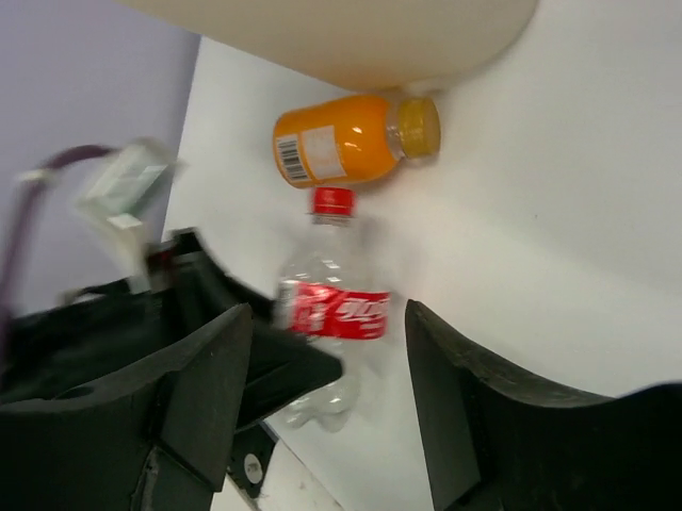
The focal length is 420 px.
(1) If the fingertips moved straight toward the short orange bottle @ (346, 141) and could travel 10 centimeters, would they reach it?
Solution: No.
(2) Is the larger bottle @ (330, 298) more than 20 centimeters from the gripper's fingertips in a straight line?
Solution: No.
